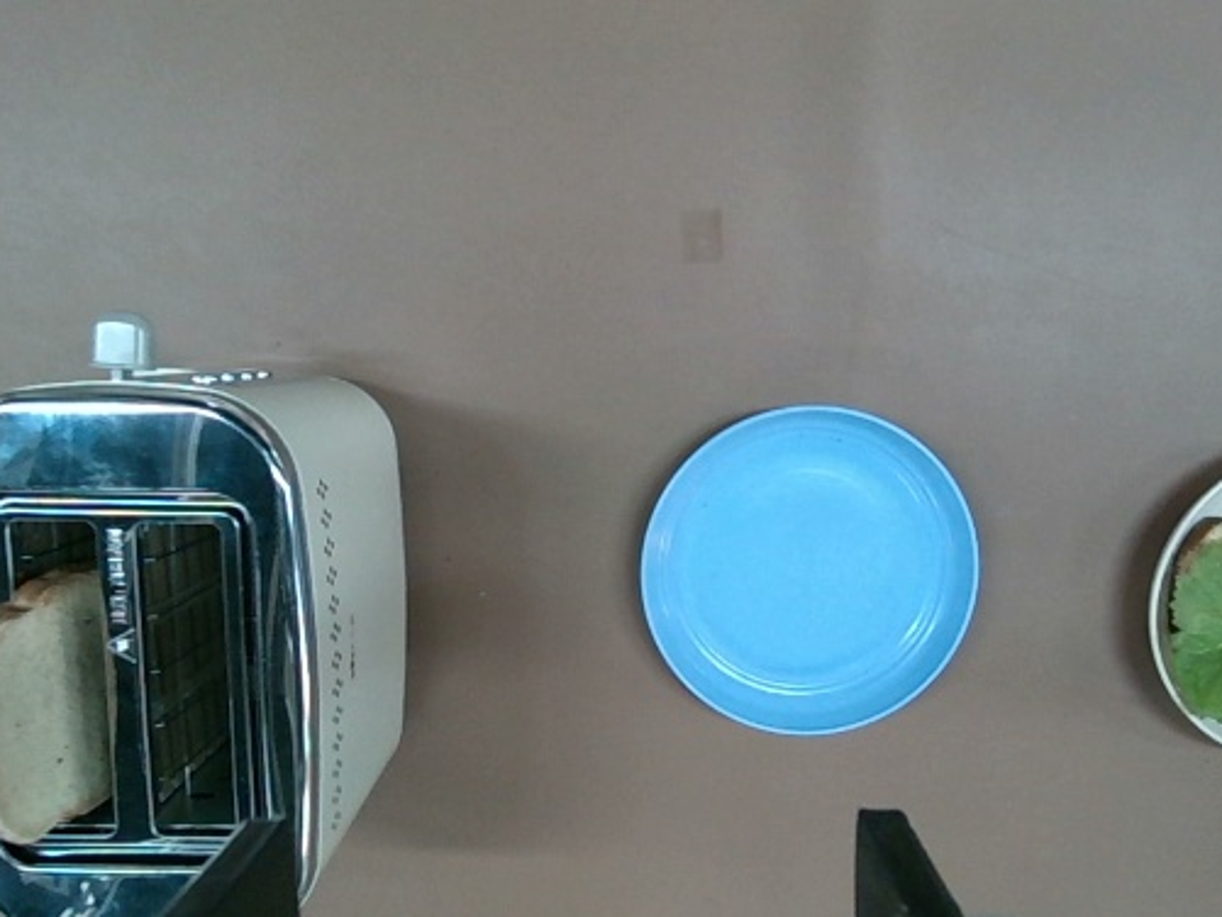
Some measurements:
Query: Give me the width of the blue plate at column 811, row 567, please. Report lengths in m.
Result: About 0.200 meters, judging by the image.
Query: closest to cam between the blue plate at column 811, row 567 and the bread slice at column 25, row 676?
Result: The bread slice is closest.
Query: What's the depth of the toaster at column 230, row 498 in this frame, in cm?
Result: 38.3 centimeters.
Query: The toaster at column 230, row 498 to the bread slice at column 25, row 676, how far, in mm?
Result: I'd say 106 millimeters.
